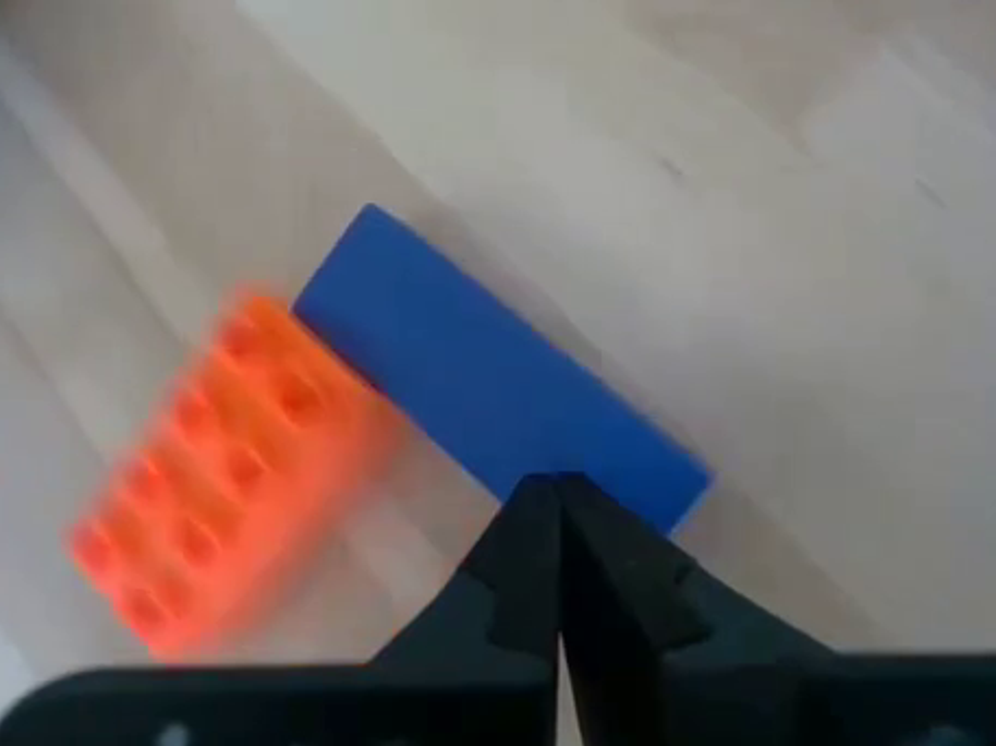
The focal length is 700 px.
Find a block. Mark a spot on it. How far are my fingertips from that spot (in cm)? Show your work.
Where the fingertips would meet: pixel (561, 504), depth ~ 10.9 cm
Block: pixel (199, 535), depth ~ 11.2 cm
Ahead = object depth - fingertip depth = 11.2 - 10.9 = 0.3 cm
Right of the fingertips ~ -5.8 cm
Down from the fingertips ~ 0.6 cm
Straight-line distance = sqrt(ahead**2 + right**2 + down**2) = sqrt(0.3**2 + (-5.8)**2 + 0.6**2) = 5.8 cm
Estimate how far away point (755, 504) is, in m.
0.10
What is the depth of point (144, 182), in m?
0.14
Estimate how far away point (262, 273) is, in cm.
12.6
